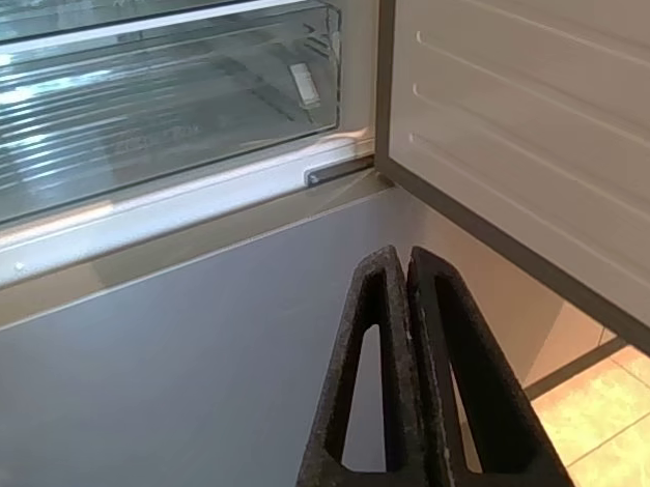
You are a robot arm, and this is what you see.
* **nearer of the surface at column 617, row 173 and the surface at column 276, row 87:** surface at column 617, row 173
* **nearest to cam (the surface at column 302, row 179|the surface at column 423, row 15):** surface at column 423, row 15
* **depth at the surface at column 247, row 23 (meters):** 0.702
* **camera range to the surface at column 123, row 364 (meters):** 0.713
